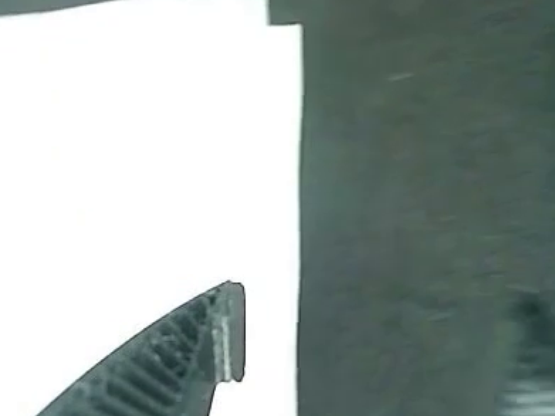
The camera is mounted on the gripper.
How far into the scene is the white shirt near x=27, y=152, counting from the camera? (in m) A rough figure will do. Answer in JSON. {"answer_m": 0.18}
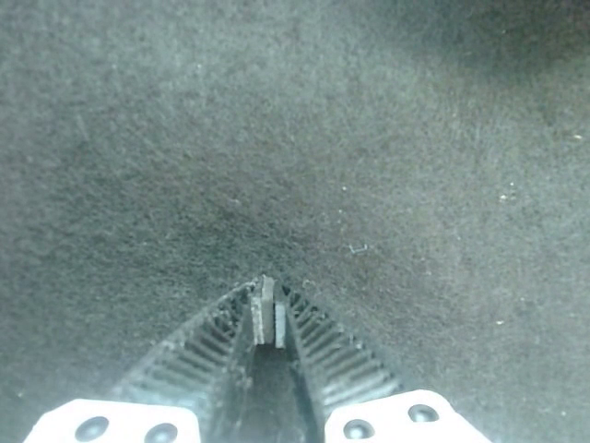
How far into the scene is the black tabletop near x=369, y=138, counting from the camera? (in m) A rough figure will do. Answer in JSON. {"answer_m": 0.13}
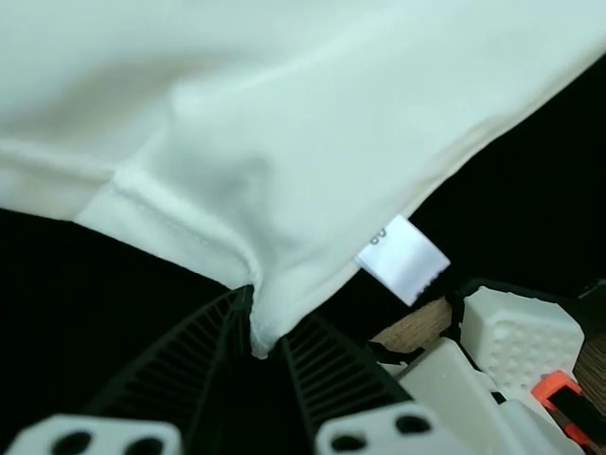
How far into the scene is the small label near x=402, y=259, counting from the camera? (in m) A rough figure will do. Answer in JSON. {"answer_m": 0.15}
